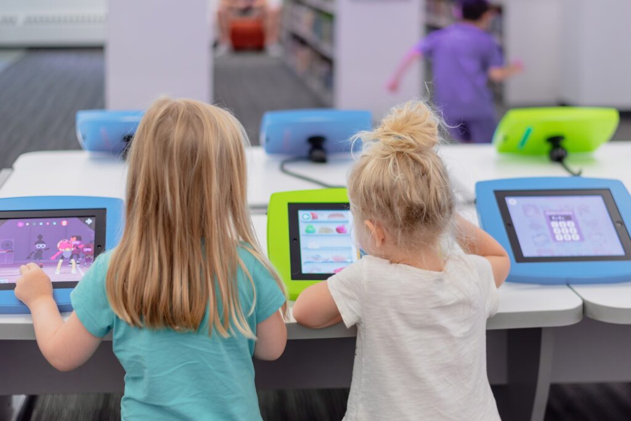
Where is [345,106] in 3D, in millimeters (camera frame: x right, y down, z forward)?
(217, -753, 5922)

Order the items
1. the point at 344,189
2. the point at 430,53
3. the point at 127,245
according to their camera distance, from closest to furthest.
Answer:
the point at 127,245 → the point at 344,189 → the point at 430,53

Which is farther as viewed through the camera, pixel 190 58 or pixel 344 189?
pixel 190 58

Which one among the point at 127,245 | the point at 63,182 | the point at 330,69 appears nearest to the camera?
the point at 127,245

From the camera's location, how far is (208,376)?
131cm

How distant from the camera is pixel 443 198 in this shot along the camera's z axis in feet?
4.22

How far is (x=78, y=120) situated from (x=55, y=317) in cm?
111

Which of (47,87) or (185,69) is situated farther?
(47,87)

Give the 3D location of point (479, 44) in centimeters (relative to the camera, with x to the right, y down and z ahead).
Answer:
(79, -81, 397)

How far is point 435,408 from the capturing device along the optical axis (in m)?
1.34

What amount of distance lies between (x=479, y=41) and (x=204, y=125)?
2988 mm

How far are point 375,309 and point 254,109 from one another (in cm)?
549

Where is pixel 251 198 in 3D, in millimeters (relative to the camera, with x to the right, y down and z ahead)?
(-165, -31, 2098)

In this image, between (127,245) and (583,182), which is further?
(583,182)

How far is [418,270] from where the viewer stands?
52.4 inches

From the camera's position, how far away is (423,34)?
9023mm

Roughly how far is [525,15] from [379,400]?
581 cm

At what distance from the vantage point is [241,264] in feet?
4.24

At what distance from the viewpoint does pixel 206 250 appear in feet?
4.15

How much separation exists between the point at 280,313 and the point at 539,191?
67 cm

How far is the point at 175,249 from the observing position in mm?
1254

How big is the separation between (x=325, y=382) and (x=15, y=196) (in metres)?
0.84

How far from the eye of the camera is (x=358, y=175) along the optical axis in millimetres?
1314
